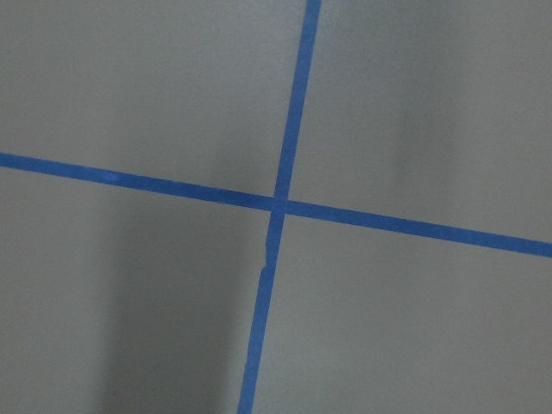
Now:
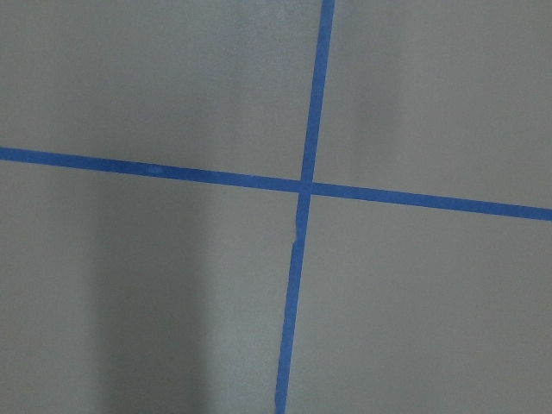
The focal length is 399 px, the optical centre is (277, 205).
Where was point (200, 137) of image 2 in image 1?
[163, 143]
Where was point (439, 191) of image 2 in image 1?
[436, 218]
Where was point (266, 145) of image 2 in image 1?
[237, 155]
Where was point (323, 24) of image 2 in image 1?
[307, 22]
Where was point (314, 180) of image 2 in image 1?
[289, 198]
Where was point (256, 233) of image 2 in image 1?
[220, 255]
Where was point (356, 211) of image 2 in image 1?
[337, 236]
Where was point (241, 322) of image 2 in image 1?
[197, 356]
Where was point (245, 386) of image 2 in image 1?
out of view
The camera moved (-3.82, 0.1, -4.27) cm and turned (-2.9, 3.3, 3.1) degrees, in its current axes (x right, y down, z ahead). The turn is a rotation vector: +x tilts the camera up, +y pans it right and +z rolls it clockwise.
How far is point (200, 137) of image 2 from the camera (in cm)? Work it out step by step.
Match in image 1: (163, 143)
Lens distortion: small
Without the rotation = (163, 143) rotated by (2.9, -3.3, -3.1) degrees = (133, 128)
Parallax in x = 133 - 200 = -67 px
Pixels from centre = 133 - 277 = -144 px
Depth = (focal length * move right - pixels from centre * move ahead) / parallax = (399 * (-3.82) - (-144) * (-4.27)) / (-67) = (-1524.18 - 614.88) / (-67) = -2139.06 / (-67) = 31.9 cm
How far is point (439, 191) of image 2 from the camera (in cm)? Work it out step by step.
Match in image 1: (436, 218)
Lens distortion: small
Without the rotation = (436, 218) rotated by (2.9, -3.3, -3.1) degrees = (410, 190)
Parallax in x = 410 - 439 = -29 px
Pixels from centre = 410 - 277 = 133 px
Depth = (focal length * move right - pixels from centre * move ahead) / parallax = (399 * (-3.82) - 133 * (-4.27)) / (-29) = (-1524.18 - (-567.91)) / (-29) = -956.27 / (-29) = 33.0 cm
